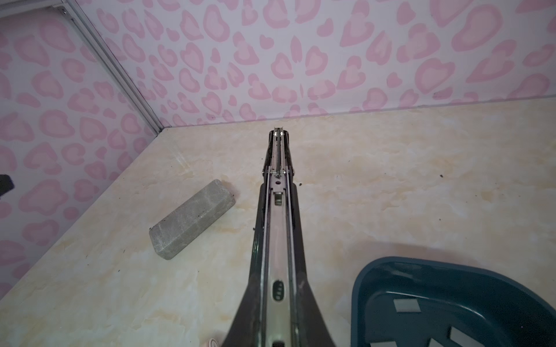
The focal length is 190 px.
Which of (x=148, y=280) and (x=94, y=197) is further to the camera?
(x=94, y=197)

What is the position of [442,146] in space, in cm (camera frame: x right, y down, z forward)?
(32.2, -4.9, 37.7)

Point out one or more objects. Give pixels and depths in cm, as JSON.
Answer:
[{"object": "staples", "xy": [404, 306], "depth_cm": 23.3}]

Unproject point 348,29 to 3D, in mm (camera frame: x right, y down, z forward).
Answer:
(159, -298, 431)

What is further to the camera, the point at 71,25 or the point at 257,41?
the point at 71,25

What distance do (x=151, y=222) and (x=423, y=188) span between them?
0.545m

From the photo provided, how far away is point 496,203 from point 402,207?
0.124m

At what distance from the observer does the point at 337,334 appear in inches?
9.25

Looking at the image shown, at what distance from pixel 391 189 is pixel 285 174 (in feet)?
0.923

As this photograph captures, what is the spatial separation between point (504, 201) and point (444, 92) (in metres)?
0.290

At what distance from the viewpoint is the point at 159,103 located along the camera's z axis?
718 millimetres

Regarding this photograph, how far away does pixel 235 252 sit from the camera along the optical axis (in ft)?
1.114

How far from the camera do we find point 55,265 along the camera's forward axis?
1.381 feet

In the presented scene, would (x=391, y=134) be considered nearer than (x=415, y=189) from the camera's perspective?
No

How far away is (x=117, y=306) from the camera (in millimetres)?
327

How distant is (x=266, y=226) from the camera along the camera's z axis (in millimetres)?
108

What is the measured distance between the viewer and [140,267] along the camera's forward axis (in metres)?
0.367

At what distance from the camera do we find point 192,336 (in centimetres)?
27.2
